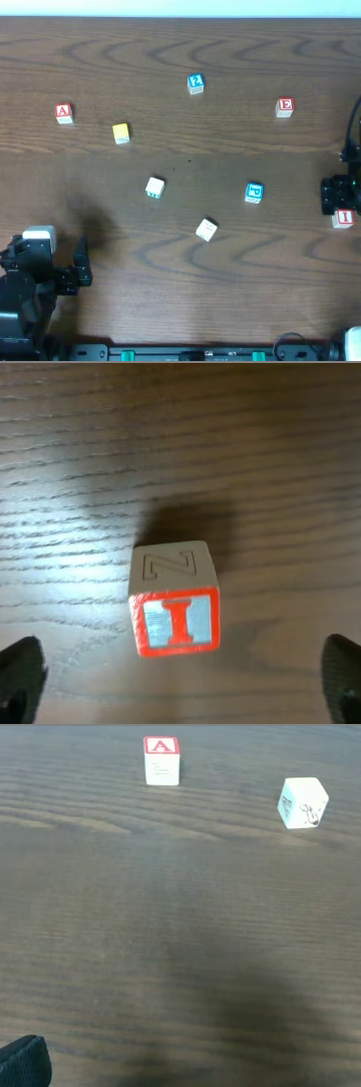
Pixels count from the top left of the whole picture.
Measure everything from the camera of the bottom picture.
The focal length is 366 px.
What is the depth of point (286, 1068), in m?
0.198
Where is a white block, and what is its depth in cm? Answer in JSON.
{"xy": [303, 803], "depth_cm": 29.7}
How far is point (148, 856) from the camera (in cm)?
27.9
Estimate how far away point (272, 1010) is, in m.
0.217
